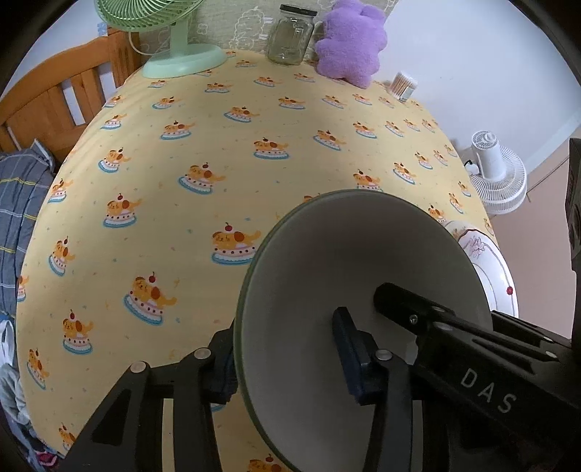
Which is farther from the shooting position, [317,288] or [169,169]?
[169,169]

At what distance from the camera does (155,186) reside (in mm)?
173

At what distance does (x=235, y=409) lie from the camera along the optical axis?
127 millimetres

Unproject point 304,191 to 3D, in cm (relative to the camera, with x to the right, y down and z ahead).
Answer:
(1.2, -5.9, 20.9)

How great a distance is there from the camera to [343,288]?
115 mm

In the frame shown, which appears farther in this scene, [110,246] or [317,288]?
[110,246]

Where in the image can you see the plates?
(490, 264)

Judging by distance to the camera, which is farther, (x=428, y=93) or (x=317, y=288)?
(x=428, y=93)

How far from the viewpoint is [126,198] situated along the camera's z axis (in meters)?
0.16

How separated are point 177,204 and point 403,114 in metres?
0.46

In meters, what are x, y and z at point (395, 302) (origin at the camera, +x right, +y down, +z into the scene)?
(0.055, 0.026, 0.108)

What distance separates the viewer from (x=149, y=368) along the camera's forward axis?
0.207ft

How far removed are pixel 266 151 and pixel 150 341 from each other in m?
0.21

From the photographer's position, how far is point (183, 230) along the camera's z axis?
0.544ft

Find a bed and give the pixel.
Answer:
[21, 203]

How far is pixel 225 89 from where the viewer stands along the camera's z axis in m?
0.25

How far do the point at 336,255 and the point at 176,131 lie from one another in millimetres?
230

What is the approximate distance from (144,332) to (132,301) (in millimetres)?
26

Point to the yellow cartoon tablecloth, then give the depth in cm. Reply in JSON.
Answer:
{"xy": [218, 152], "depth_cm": 20.4}

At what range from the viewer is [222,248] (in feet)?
0.55
